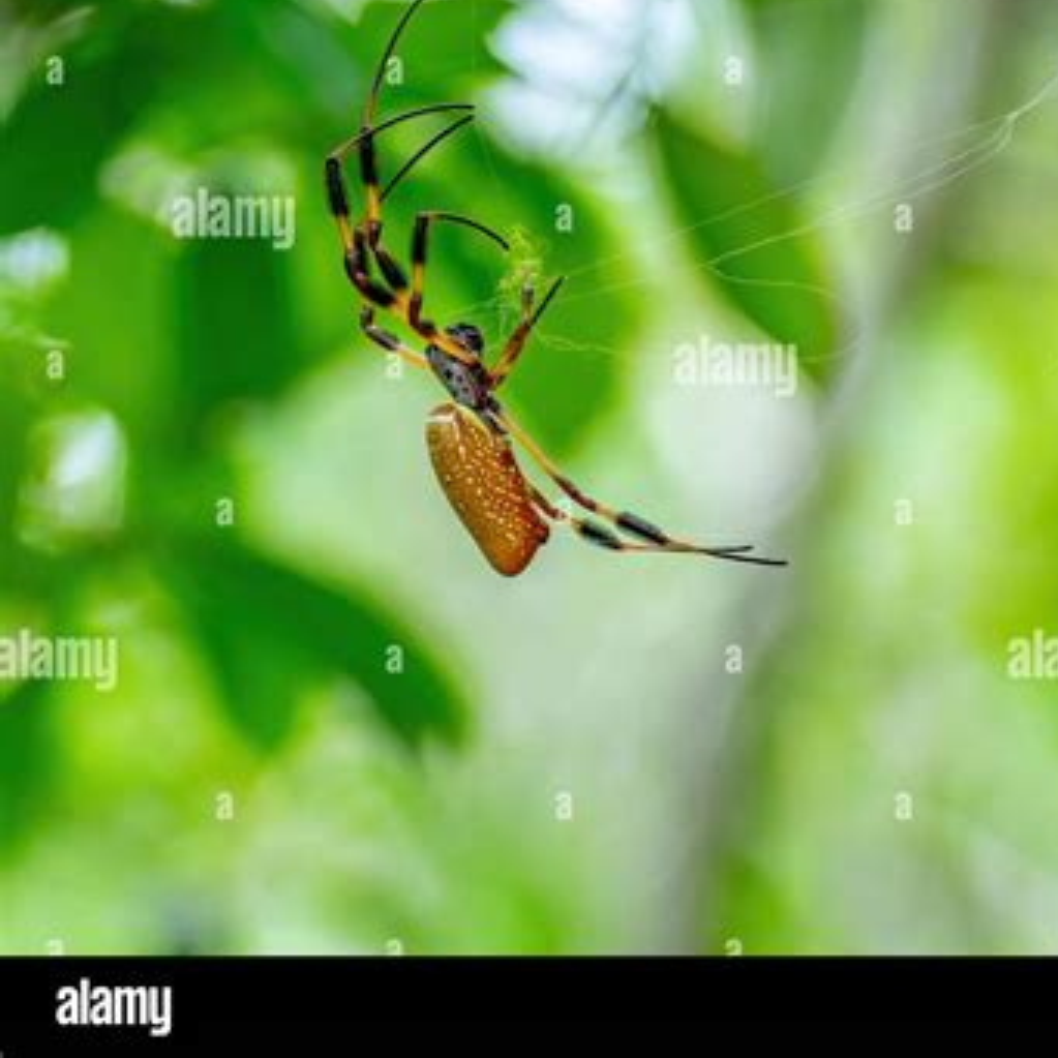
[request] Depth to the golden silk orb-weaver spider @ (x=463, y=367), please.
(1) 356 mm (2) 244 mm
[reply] (1) 356 mm
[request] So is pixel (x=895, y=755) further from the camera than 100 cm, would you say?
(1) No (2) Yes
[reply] (1) No
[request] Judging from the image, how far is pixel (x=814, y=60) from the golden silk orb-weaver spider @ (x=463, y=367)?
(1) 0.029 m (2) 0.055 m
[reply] (2) 0.055 m
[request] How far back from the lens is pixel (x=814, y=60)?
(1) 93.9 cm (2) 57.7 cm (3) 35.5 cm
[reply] (3) 35.5 cm
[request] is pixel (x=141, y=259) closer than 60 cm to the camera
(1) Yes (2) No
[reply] (1) Yes
